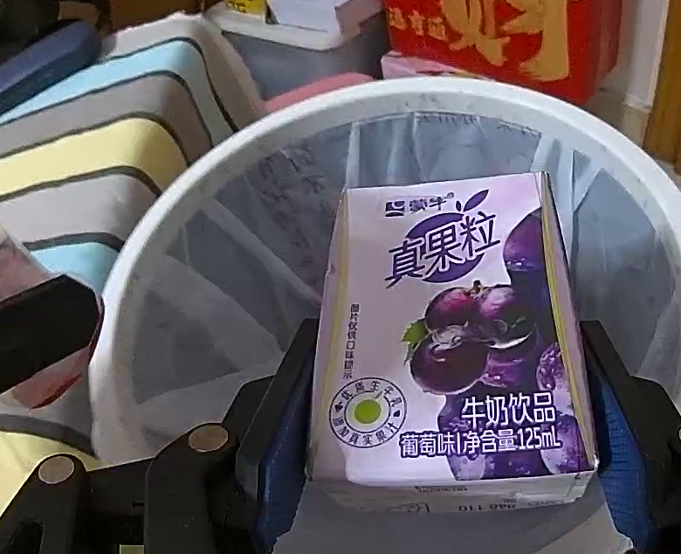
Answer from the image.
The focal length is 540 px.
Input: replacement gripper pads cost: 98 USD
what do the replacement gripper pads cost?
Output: 98 USD
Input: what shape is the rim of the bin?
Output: The bin's rim is round.
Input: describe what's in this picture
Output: A black gripper holds a purple and white Mengniu grape milk-drink carton over a white-rimmed bin with a clear liner, with striped fabric on the left and a red box with gold lettering behind.
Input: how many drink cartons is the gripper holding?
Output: It is holding one drink carton.
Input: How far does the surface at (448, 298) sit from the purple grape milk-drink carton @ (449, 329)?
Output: around 0.7 cm
